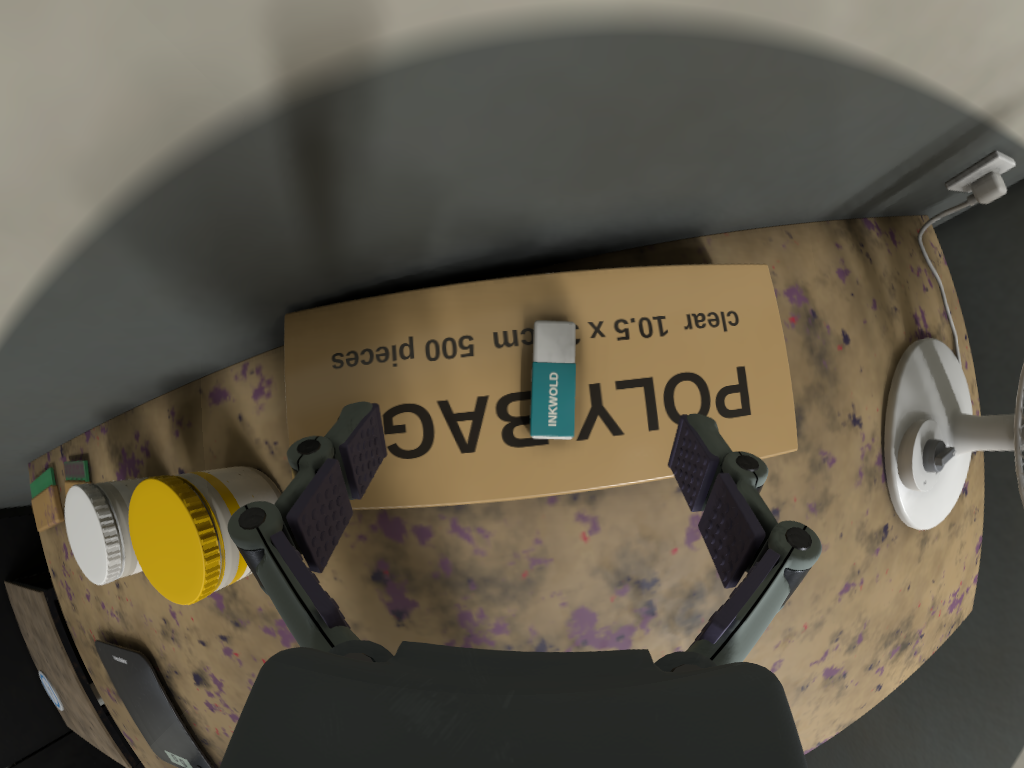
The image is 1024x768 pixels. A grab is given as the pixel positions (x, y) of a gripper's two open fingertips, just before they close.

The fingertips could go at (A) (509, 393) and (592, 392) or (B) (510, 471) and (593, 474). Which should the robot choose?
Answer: A

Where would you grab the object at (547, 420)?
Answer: [[510, 378], [592, 381]]

